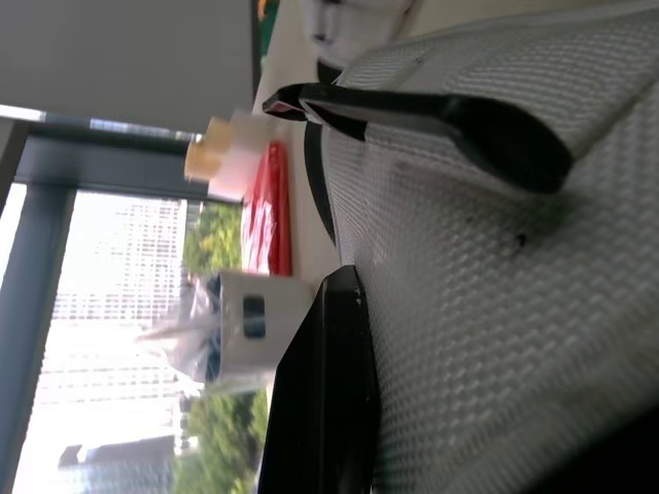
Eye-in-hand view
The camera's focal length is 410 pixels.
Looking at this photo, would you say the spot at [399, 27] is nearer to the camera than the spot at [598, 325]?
nope

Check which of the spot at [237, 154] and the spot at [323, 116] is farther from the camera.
the spot at [237, 154]

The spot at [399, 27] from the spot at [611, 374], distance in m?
0.275 m

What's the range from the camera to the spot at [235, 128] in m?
0.593 m

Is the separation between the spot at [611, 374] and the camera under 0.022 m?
nope

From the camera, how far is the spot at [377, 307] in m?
0.069 m

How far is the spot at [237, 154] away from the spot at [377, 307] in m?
0.559 m

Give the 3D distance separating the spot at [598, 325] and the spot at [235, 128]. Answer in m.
0.602 m

